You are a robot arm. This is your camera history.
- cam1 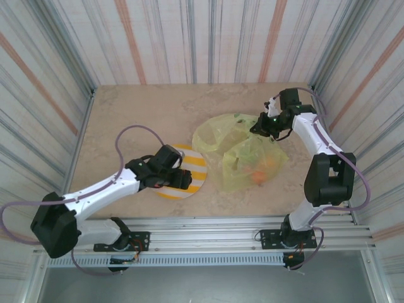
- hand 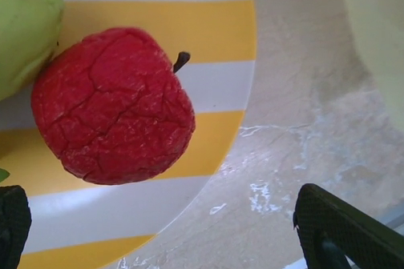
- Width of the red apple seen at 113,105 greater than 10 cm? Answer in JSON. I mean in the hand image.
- {"estimate": false}
